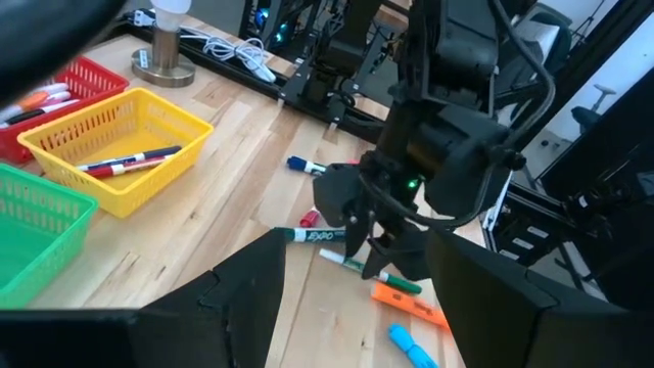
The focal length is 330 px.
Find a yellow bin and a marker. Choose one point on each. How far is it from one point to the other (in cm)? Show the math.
Yellow bin: pixel (133, 124), depth ~ 42.4 cm
Marker: pixel (391, 280), depth ~ 40.1 cm
Gap across the image ~ 38.2 cm
Depth gap = 42.4 - 40.1 = 2.3 cm
Straight-line distance = sqrt(gap across the image**2 + depth gap**2) = sqrt(38.2**2 + 2.3**2) = 38.3 cm
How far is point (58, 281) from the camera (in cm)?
27.9
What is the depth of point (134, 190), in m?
0.31
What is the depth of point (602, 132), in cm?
243.5
